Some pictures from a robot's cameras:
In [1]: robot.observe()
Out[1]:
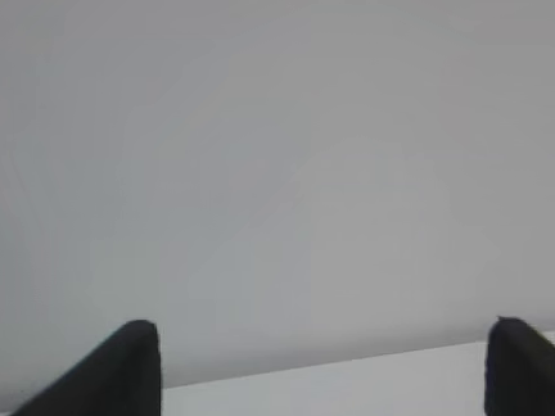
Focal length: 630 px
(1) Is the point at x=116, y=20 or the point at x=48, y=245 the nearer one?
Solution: the point at x=116, y=20
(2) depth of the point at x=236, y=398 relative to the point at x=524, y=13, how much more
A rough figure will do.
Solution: 11 cm
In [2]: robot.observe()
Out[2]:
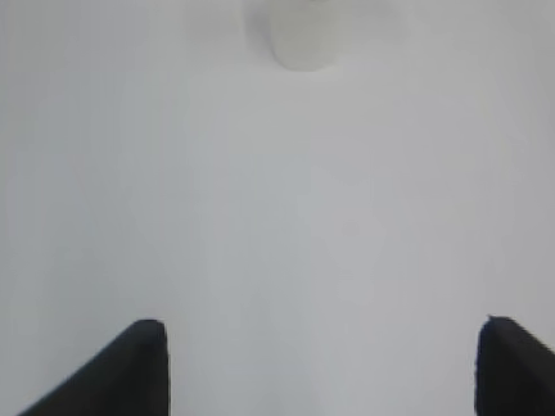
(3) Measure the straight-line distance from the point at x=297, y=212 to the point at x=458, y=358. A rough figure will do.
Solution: 14 cm
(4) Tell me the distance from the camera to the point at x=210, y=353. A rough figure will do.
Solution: 38 cm
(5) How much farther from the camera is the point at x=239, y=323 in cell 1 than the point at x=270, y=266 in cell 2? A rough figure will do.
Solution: 21 cm
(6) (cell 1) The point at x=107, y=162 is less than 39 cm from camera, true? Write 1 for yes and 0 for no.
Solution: 0
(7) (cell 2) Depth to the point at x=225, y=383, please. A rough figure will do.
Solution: 37 cm
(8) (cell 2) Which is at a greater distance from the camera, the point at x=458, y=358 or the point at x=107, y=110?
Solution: the point at x=107, y=110
